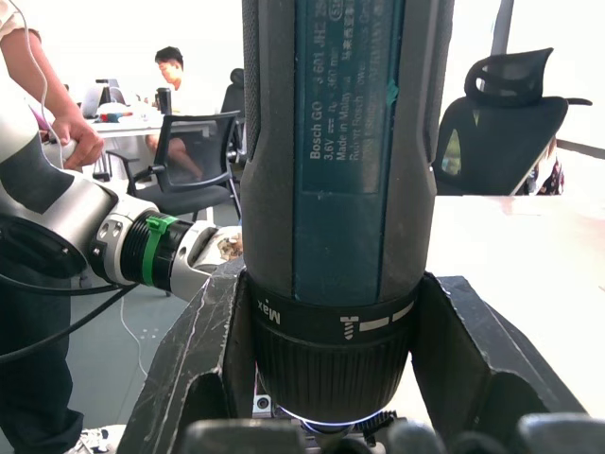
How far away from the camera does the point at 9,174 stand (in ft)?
0.757

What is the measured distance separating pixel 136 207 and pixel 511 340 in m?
0.264

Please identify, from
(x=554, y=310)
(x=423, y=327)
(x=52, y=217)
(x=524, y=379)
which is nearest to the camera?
(x=524, y=379)

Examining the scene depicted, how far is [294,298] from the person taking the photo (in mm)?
70

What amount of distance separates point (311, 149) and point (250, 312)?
38mm

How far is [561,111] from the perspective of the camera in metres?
1.002

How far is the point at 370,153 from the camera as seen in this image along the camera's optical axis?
6.1cm

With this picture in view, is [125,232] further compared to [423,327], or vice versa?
[125,232]

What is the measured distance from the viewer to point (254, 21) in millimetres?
62

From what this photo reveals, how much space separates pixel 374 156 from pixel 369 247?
1.6 cm

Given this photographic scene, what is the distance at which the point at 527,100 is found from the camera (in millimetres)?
1096

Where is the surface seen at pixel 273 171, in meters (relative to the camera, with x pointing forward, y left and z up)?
(0.064, 0.005, 0.009)

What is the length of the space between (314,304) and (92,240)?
0.798 feet

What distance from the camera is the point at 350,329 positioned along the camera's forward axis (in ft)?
0.230

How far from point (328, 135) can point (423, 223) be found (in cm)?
2.5

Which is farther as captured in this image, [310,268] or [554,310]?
[554,310]

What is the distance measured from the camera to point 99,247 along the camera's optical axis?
25.6 cm

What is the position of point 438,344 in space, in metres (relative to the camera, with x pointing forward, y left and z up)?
(0.072, -0.026, -0.024)

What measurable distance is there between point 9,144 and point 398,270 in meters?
0.261

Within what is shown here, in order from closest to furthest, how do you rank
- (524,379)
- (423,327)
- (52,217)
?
(524,379) < (423,327) < (52,217)

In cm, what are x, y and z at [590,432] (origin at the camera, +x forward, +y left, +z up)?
(4.8, -3.7, -2.7)

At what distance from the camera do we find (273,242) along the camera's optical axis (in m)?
0.068
